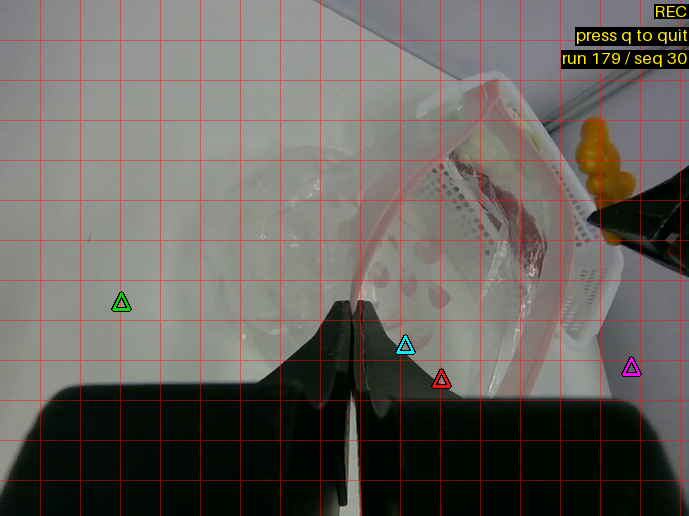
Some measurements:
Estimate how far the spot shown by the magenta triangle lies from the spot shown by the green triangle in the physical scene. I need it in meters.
0.755 m

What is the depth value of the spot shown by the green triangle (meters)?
0.333 m

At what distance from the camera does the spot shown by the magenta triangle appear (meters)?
0.691 m

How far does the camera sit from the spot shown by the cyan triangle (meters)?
0.471 m

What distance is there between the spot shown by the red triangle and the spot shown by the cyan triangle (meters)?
0.060 m

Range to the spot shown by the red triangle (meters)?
0.482 m

